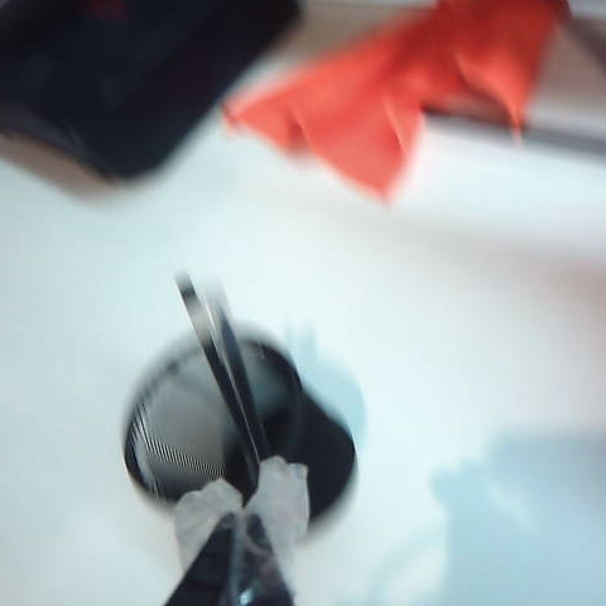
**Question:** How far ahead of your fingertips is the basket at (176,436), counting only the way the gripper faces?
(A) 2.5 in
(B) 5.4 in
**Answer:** B

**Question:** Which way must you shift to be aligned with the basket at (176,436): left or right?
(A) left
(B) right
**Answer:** A

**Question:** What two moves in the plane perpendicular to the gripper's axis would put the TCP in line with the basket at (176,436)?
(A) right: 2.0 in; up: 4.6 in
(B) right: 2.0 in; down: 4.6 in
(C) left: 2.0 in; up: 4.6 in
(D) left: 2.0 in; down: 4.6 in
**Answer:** D

